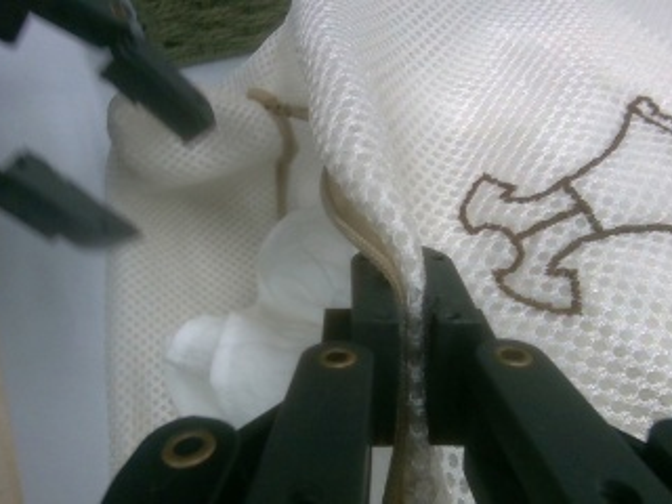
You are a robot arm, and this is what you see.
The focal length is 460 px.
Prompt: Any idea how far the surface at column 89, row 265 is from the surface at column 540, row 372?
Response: about 23.0 centimeters

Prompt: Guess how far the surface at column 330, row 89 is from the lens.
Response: about 10.4 centimeters

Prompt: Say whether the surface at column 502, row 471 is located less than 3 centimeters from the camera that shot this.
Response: no

